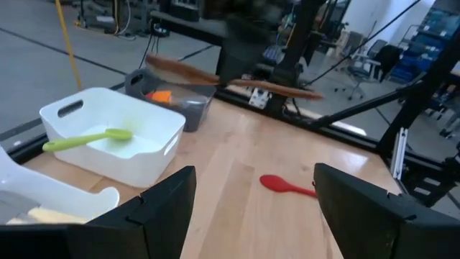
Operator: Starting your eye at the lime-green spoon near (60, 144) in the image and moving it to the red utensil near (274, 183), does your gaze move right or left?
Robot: right
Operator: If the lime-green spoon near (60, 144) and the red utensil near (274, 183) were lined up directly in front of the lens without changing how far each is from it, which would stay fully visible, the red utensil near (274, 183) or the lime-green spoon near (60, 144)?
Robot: the lime-green spoon
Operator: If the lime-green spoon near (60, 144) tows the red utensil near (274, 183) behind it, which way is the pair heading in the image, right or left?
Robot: left
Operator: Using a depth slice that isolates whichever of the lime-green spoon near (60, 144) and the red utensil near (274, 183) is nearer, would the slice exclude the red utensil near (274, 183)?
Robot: yes
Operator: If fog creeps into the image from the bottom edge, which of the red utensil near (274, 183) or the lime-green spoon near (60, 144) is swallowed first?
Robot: the red utensil
